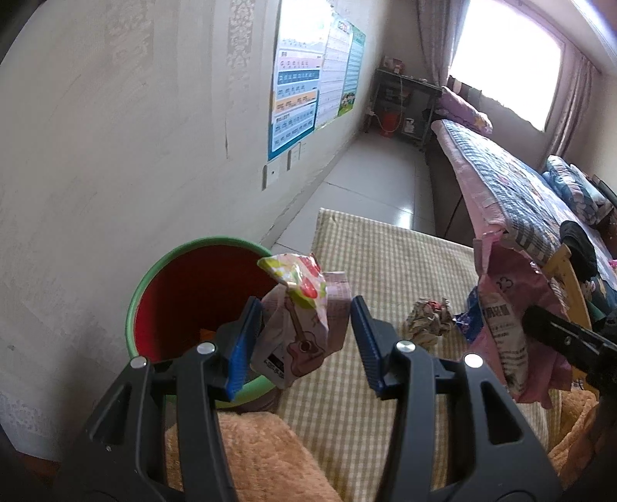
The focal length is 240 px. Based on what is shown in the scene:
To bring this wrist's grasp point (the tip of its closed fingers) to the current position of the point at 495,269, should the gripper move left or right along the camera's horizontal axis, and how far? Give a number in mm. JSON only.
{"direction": "right", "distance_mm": 100}

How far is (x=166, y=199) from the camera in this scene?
15.25 inches

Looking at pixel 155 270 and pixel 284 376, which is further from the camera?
pixel 155 270

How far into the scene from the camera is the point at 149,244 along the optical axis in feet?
1.25

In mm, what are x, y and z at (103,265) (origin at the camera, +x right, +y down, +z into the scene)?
(-334, 37, 282)

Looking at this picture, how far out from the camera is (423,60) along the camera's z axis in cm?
182.1

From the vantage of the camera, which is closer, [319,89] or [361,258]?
[361,258]

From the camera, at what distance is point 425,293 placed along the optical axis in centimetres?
35.7

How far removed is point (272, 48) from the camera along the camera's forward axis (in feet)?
1.49

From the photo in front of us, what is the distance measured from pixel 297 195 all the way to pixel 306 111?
410mm

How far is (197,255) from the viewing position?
1.131 ft

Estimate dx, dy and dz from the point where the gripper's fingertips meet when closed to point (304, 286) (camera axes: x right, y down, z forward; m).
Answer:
(-0.001, -0.015, -0.023)

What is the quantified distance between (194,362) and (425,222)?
144.7 centimetres

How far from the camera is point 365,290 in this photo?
350 millimetres

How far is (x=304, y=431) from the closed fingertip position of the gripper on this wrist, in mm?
185

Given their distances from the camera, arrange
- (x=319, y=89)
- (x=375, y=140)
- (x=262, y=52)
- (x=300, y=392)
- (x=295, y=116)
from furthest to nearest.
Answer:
1. (x=375, y=140)
2. (x=319, y=89)
3. (x=295, y=116)
4. (x=262, y=52)
5. (x=300, y=392)

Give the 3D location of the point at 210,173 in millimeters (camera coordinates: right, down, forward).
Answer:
(-215, -154, 481)

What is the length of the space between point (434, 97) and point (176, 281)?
8.802 feet

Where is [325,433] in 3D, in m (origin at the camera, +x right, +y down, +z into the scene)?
(0.020, 0.211, 0.199)

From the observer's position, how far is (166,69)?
9.77 inches

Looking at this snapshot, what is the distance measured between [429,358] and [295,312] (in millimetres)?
59

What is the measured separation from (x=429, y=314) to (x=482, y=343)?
0.11m

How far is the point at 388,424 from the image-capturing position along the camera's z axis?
210 mm

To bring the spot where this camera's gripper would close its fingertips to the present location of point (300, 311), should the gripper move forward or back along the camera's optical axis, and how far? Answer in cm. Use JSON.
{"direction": "back", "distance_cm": 2.9}

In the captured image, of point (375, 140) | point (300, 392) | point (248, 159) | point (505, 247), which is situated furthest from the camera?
point (375, 140)

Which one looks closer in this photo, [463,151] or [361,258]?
[361,258]

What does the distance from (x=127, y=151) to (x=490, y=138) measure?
10.447 ft
